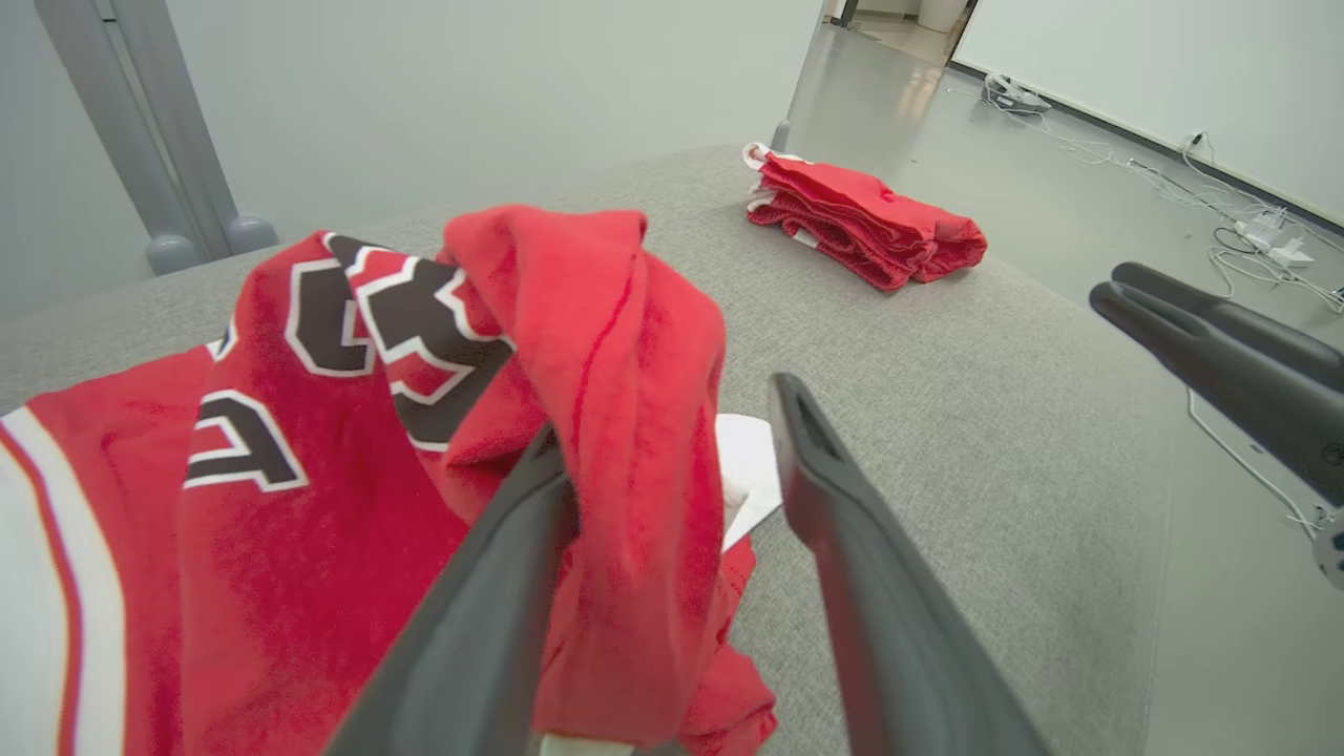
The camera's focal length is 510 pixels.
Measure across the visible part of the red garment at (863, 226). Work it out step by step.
True span: about 17.3 cm
Edge pixels: (759, 181), (957, 268)
Apparent span = sqrt((957 - 759)^2 + (268 - 181)^2) = 216 px
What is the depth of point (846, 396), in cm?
27.7
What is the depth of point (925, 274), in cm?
39.7
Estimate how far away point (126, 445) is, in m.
0.166
